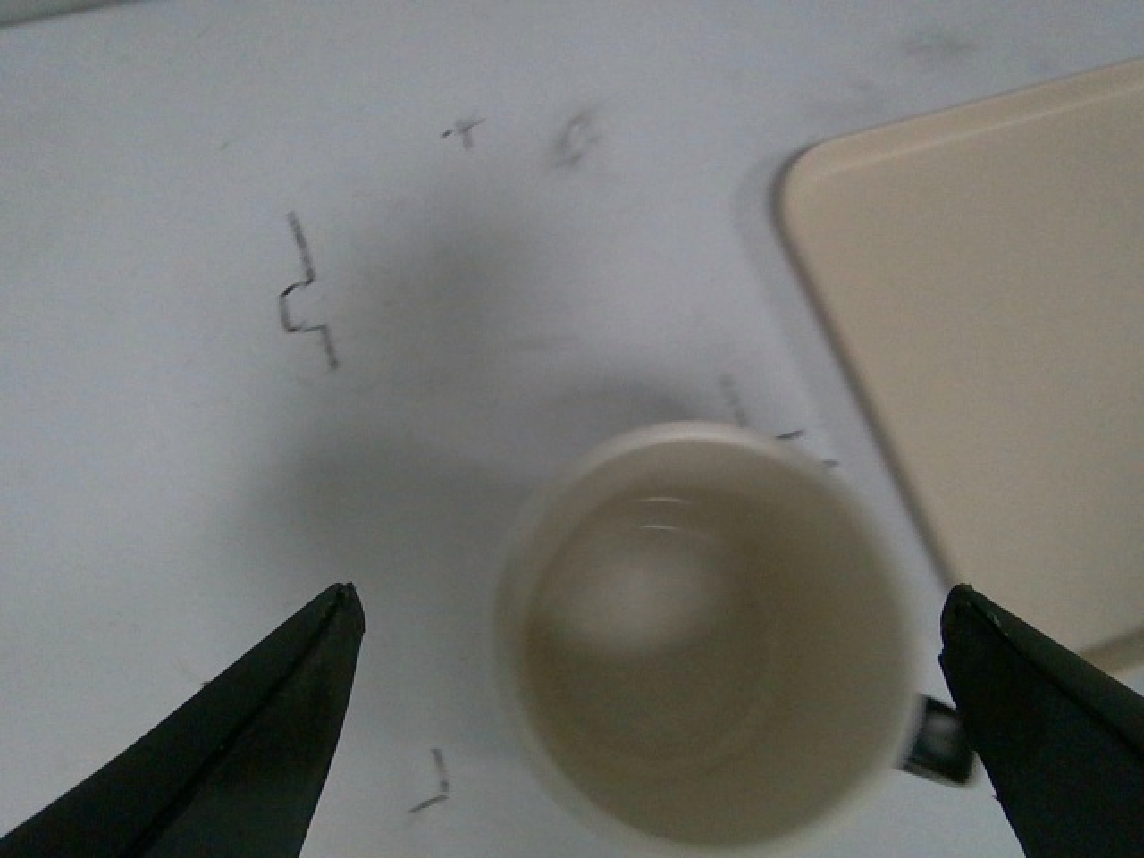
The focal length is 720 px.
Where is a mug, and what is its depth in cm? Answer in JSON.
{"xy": [705, 630], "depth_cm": 23.3}
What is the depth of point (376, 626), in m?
0.231
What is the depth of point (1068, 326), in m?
0.272
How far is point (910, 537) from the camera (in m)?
0.245
